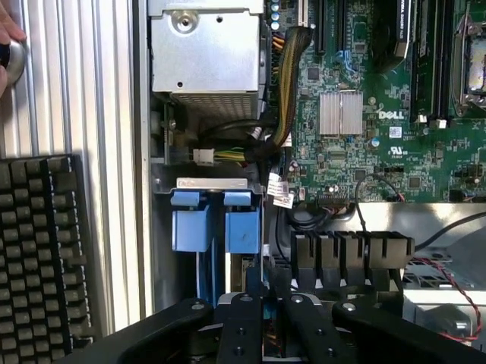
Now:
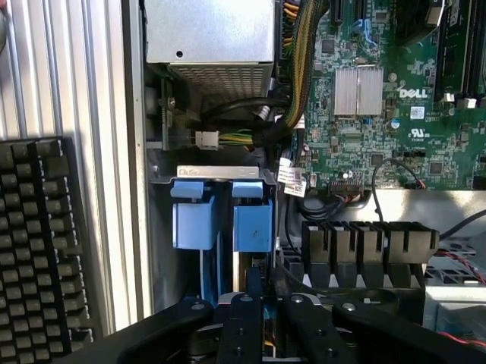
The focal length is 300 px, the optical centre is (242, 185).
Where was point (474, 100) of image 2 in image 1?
[444, 121]
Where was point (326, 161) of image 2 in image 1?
[314, 176]
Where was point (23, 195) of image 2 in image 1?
[33, 208]
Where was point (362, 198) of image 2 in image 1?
[348, 210]
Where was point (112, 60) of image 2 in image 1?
[118, 85]
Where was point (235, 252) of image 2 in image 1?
[227, 253]
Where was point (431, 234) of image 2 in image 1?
[407, 241]
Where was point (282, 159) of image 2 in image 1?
[272, 174]
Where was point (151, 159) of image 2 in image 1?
[154, 173]
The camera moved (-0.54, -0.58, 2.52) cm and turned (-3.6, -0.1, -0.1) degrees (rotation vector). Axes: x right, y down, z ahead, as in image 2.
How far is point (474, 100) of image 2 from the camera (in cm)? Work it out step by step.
In image 1: (444, 121)
Lens distortion: small
Corrected for the turn = (444, 121) rotated by (3.6, 0.1, 0.1) degrees = (448, 101)
Parallax in x = 448 - 474 = -26 px
Pixels from centre = 448 - 242 = 206 px
Depth = (focal length · move right - pixels from centre · move ahead) / parallax = (300 · (-0.54) - 206 · 2.52) / (-26) = (-162 - 519.12) / (-26) = -681.12 / (-26) = 26.2 cm
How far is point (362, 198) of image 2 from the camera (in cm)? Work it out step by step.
In image 1: (348, 210)
Lens distortion: small
Corrected for the turn = (348, 210) rotated by (3.6, 0.1, 0.1) degrees = (348, 191)
Parallax in x = 348 - 362 = -14 px
Pixels from centre = 348 - 242 = 106 px
Depth = (focal length · move right - pixels from centre · move ahead) / parallax = (300 · (-0.54) - 106 · 2.52) / (-14) = (-162 - 267.12) / (-14) = -429.12 / (-14) = 30.7 cm
